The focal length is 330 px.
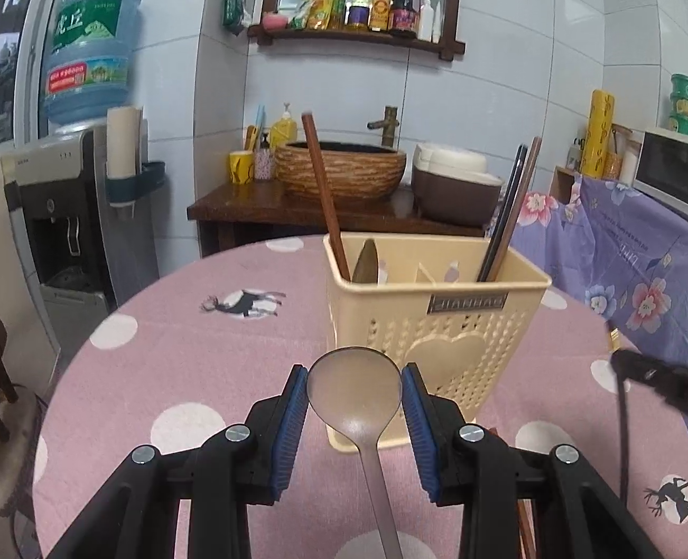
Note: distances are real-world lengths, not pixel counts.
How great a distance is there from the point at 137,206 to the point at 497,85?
1298 mm

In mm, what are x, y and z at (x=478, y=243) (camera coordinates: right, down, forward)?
(104, -29, 235)

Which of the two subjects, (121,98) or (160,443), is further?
(121,98)

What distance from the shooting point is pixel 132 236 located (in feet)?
2.52

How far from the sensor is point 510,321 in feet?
0.62

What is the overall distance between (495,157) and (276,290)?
1090mm

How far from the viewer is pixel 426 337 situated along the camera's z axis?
181 millimetres

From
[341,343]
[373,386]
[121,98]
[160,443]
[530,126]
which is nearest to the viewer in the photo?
[373,386]

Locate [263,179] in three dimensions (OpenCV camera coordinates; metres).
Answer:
(-0.277, -0.344, 1.060)

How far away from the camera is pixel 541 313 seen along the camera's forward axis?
0.44m

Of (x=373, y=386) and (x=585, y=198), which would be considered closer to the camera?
(x=373, y=386)

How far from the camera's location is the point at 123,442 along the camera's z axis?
7.98 inches

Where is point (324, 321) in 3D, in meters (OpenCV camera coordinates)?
(-0.023, 0.050, 0.388)

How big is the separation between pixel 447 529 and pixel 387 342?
0.490 ft

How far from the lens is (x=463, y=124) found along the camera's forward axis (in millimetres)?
1070

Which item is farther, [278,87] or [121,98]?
[278,87]

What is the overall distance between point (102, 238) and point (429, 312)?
0.80 metres

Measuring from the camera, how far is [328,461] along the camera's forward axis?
0.22 meters

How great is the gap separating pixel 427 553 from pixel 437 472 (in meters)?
0.17

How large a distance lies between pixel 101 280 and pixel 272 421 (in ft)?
2.73

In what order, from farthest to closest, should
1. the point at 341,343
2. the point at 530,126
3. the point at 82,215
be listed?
the point at 530,126 > the point at 82,215 > the point at 341,343

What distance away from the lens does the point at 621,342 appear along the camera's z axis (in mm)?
368

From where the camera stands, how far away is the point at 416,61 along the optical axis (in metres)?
0.97
